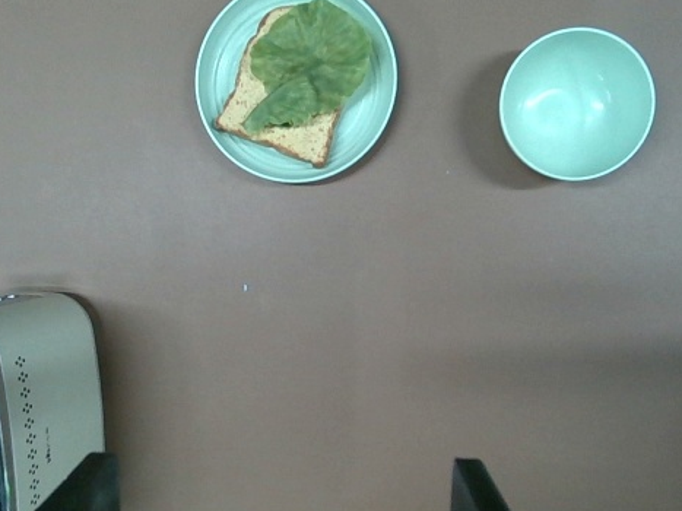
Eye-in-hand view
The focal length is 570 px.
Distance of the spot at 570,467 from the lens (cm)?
57.9 cm, roughly.
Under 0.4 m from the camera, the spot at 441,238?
nope
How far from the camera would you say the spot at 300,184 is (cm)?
Looks like 58.3 cm.
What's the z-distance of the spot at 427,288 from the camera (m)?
Maybe 0.580 m.
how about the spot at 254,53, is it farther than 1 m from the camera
nope
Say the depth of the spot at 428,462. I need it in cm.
Estimated at 58.6 cm.
